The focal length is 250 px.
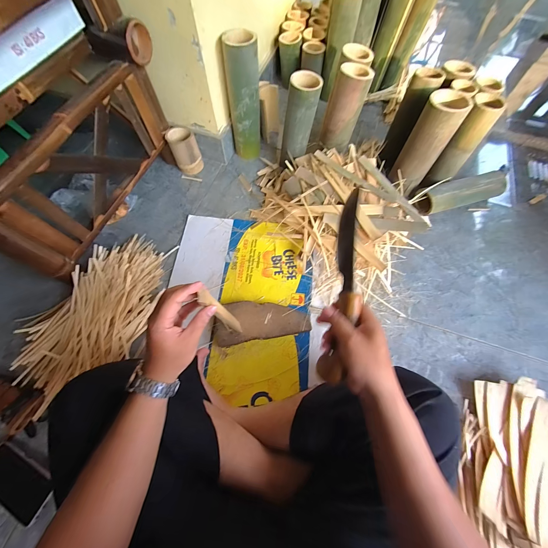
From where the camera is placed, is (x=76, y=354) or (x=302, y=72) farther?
(x=302, y=72)

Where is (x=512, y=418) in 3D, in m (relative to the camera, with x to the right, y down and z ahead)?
(0.535, 0.325, 0.550)

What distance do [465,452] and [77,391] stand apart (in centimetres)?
78.3

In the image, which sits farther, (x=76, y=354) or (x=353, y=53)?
(x=353, y=53)

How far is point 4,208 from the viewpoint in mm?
451

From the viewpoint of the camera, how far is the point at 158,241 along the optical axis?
73.9cm

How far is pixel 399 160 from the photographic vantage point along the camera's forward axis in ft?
2.526

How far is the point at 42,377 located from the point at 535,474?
107.9 centimetres

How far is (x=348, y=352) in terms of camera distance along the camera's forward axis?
32.6 cm

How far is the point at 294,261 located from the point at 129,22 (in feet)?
2.170

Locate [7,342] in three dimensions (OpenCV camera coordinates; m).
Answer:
(-0.675, 0.173, 0.621)

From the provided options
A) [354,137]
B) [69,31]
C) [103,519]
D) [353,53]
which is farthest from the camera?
[354,137]

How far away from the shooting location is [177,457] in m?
0.391

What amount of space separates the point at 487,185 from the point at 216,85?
887 mm

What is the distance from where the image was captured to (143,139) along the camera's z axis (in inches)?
27.99

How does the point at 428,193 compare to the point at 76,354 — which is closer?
the point at 76,354

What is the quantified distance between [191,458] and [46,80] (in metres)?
0.804

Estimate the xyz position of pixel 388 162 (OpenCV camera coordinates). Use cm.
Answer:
(38.4, -37.4, 81.9)

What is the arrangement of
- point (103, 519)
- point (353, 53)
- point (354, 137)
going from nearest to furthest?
1. point (103, 519)
2. point (353, 53)
3. point (354, 137)

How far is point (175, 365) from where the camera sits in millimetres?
352

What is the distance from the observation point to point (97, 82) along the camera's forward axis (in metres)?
0.558

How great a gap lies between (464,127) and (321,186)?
0.397 meters

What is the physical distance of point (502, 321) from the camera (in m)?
0.685
